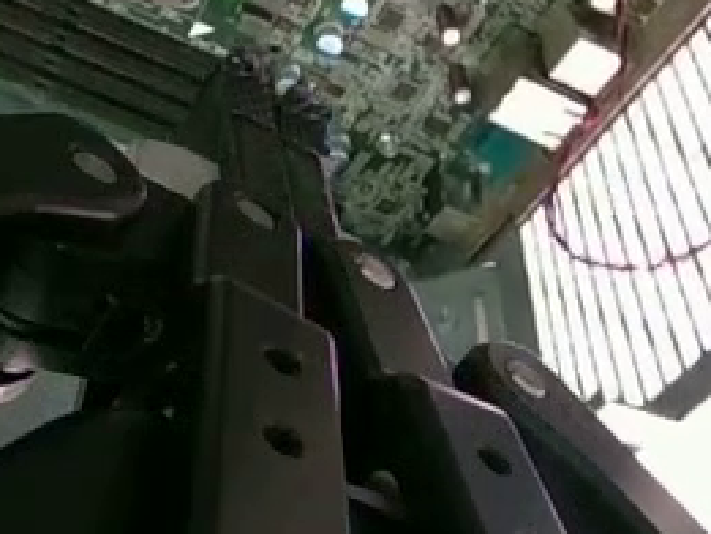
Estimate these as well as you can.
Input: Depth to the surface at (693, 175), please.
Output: 267 millimetres
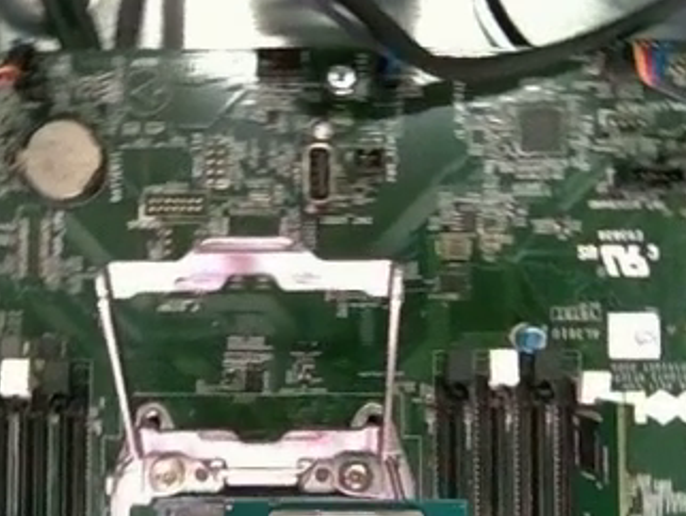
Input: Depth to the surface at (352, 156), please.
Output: 219 millimetres
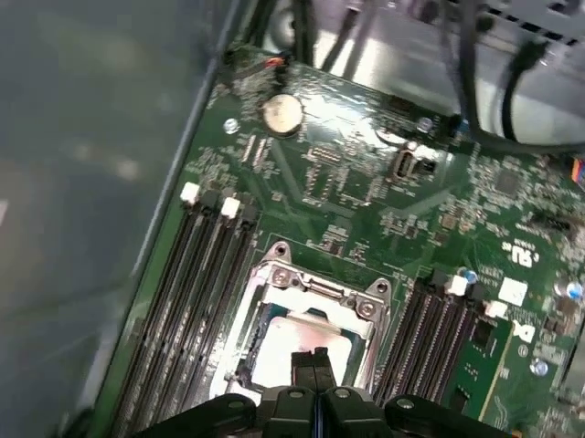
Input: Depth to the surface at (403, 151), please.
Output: 181 millimetres
